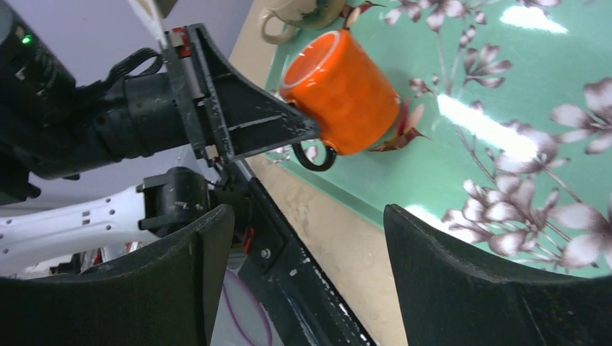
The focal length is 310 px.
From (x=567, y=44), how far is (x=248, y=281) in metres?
0.45

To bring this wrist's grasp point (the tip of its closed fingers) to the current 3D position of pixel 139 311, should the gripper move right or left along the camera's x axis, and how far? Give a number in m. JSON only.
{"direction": "left", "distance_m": 0.036}

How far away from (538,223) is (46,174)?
355mm

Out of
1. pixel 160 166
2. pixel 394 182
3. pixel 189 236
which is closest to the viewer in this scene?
pixel 189 236

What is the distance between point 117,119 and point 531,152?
302 millimetres

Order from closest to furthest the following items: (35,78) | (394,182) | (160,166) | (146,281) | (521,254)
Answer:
1. (146,281)
2. (35,78)
3. (521,254)
4. (394,182)
5. (160,166)

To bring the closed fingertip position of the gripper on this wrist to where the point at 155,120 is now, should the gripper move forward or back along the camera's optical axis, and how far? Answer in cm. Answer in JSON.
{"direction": "forward", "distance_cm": 7.1}

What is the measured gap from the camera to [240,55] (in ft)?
1.83

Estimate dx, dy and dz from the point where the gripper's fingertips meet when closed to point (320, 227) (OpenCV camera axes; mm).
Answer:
(12, 45, 237)

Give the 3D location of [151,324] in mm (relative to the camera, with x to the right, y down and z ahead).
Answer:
(-38, 35, 73)

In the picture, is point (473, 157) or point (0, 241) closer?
point (473, 157)

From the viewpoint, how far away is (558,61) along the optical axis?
23.0 cm

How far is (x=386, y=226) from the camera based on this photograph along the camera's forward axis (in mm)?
144

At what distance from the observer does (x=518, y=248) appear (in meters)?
0.24

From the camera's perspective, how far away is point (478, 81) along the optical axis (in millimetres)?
268

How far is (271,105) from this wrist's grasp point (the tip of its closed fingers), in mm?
131

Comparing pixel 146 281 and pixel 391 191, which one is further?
pixel 391 191

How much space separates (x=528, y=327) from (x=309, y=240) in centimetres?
34.9

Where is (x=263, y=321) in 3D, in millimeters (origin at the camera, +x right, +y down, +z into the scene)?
(-68, 198, 432)

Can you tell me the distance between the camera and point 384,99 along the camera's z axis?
0.891ft

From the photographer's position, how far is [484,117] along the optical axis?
10.31 inches

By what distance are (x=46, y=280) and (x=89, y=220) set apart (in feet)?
1.26

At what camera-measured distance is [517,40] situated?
9.82 inches

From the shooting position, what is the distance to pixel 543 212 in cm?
22.8

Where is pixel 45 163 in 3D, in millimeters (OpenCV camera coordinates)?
(-183, -10, 212)

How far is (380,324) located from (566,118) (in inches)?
9.51

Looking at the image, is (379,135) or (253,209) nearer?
(379,135)
